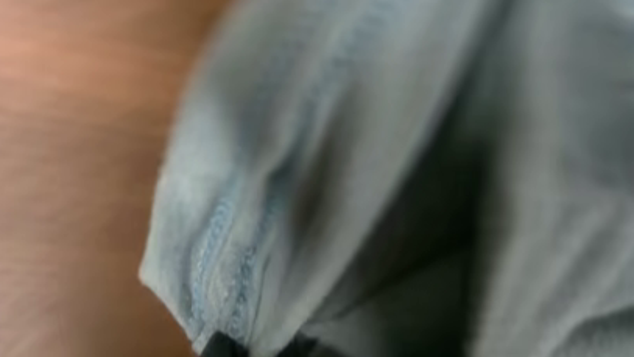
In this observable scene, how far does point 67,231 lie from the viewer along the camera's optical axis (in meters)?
0.084

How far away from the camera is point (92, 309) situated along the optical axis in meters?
0.089

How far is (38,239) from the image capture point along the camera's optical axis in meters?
0.083

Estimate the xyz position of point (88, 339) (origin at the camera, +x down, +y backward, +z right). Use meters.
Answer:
(0.030, -0.090, -0.043)

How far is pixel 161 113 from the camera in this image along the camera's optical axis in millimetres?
83

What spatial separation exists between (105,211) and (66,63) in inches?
1.01

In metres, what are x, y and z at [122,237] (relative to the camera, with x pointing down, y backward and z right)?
(0.011, -0.087, -0.035)

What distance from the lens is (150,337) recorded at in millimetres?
93

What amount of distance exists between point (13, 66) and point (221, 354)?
0.187 ft

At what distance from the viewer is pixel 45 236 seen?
0.083 meters

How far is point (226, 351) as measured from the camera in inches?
3.22

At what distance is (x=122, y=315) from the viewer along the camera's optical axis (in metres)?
0.091

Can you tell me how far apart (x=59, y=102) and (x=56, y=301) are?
36 mm

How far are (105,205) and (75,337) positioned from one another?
2.7 cm

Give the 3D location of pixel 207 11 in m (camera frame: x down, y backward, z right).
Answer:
(-0.027, -0.081, -0.018)

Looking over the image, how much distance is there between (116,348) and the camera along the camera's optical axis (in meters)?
0.092

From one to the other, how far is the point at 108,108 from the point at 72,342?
0.045 metres
